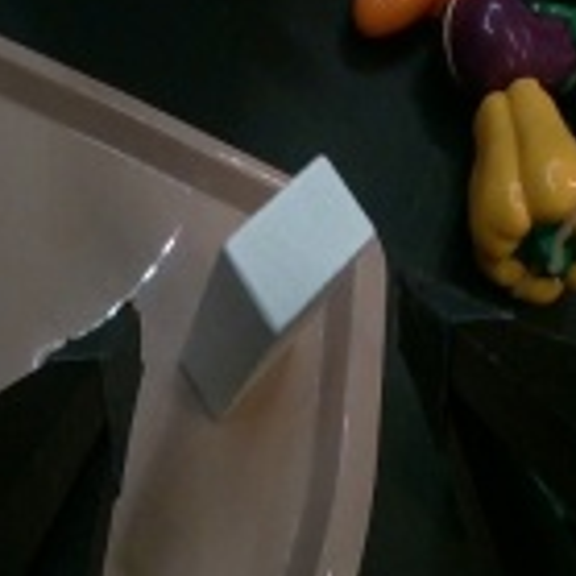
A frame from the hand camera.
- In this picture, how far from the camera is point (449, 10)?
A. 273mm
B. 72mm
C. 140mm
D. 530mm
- A. 273mm
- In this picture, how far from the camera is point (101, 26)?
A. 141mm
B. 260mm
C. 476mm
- B. 260mm
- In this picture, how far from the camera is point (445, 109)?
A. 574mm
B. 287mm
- B. 287mm
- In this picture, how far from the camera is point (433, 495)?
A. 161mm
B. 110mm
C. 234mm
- C. 234mm
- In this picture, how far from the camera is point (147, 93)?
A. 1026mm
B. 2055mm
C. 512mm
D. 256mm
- D. 256mm
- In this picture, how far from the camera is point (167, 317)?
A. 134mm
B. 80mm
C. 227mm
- C. 227mm
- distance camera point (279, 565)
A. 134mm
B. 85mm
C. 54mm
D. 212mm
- D. 212mm
